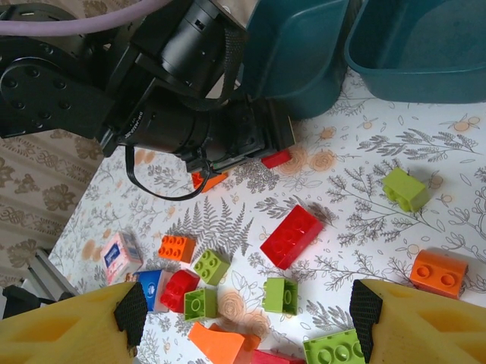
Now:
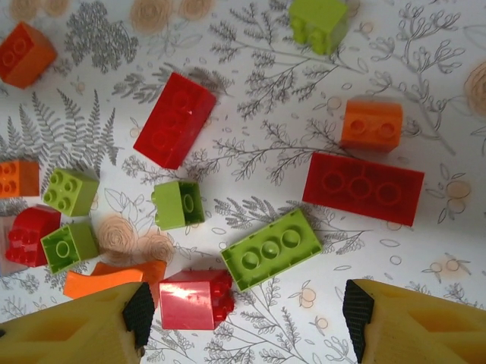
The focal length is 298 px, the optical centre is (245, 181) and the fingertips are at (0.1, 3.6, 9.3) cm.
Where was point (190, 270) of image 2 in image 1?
[276, 351]
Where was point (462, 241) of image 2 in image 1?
out of view
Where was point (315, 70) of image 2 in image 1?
[401, 222]
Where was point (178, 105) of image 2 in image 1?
[296, 226]
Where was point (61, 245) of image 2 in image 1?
[196, 301]
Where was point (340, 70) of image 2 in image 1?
[421, 226]
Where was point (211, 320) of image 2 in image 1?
out of view
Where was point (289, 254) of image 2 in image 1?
[357, 362]
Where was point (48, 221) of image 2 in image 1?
[190, 282]
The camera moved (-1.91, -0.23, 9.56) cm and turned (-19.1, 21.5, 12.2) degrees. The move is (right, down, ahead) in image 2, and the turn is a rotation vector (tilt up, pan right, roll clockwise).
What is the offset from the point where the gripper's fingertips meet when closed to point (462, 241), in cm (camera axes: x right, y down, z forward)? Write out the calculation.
Same point in image 1: out of view, so can't triangulate
Estimated depth ≈ 17.8 cm
Right of the camera ≈ 13.2 cm
Down from the camera ≈ 3.6 cm
From the fingertips = (right, down, depth) - fingertips = (13.2, 3.6, 17.8) - (0.1, 3.6, 9.3) = (13.1, 0.0, 8.5) cm
Would the fingertips close on that exact spot? no
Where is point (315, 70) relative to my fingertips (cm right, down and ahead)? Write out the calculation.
Same point in image 1: (401, 222)
Lens distortion: small
Corrected for the turn = (401, 222) rotated by (19.1, -21.5, -12.2) degrees = (273, 102)
Shift in x = 273 - 315 = -42 px
Pixels from centre = 273 - 245 = 28 px
Depth = (focal length · move right - pixels from centre · move ahead) / shift = (298 · (-1.91) - 28 · 9.56) / (-42) = (-569.18 - 267.68) / (-42) = -836.86 / (-42) = 19.9 cm
Right of the camera = (x - centre x) · depth / focal length = (315 - 245) · 19.9 / 298 = 4.7 cm
Down from the camera = (y - centre y) · depth / focal length = (70 - 181) · 19.9 / 298 = -7.4 cm
From the fingertips = (right, down, depth) - fingertips = (4.7, -7.4, 19.9) - (0.1, 3.6, 9.3) = (4.6, -11.0, 10.6) cm
Would the fingertips close on that exact spot? no
